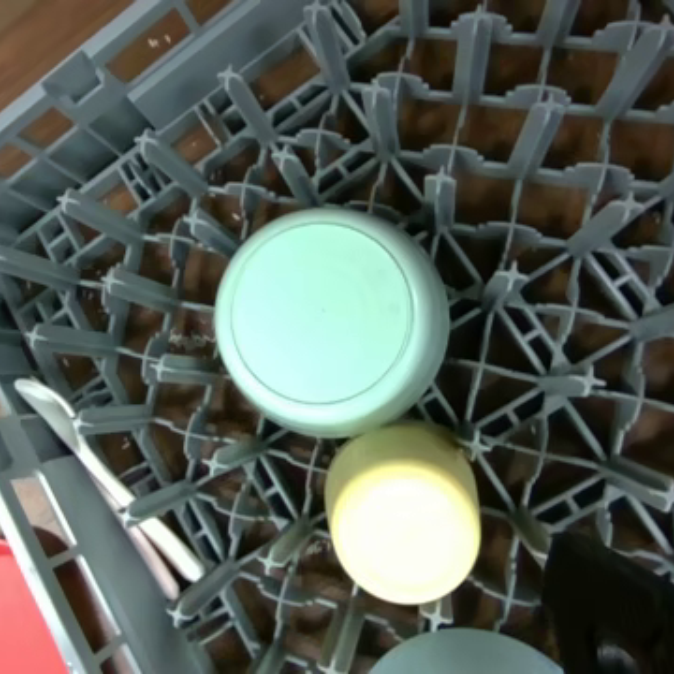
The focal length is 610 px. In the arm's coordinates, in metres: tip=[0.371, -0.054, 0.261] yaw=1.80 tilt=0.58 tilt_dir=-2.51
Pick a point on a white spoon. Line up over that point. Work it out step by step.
White spoon: at (45, 401)
Where the gripper would land: (355, 459)
Offset right in the image: about -0.184 m
Offset up in the image: about 0.023 m
Image right, in the arm's axes = (cos(yaw), sin(yaw)) = (cos(1.80), sin(1.80)) = (-0.227, 0.974)
Image up, in the arm's axes = (-sin(yaw), cos(yaw)) = (-0.974, -0.227)
Move = offset right * image right + offset up * image up = -0.184 * (-0.227, 0.974) + 0.023 * (-0.974, -0.227) = (0.019, -0.184) m
Goal = tip + move = (0.371, -0.054) + (0.019, -0.184) = (0.390, -0.238) m
Length of the move = sqrt(0.019^2 + (-0.184)^2) = 0.185 m
Already lined up (within 0.02 m)? 0.185 >= 0.02, so no
